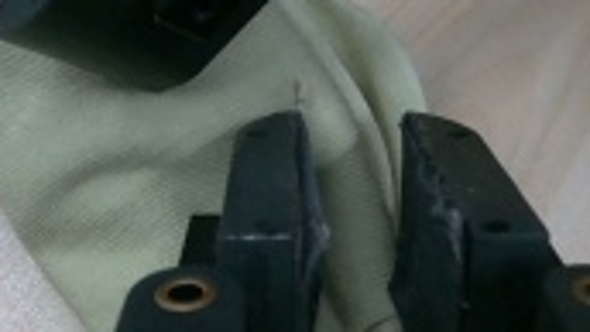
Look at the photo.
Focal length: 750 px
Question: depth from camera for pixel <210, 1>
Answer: About 98 mm

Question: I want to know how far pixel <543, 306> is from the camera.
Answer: About 67 mm

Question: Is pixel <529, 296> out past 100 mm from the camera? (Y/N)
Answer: N

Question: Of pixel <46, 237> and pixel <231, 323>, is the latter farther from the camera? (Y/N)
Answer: N

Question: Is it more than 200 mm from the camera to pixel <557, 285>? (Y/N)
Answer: N

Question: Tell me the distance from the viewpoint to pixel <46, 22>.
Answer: About 81 mm

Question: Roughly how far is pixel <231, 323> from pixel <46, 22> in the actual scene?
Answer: About 41 mm

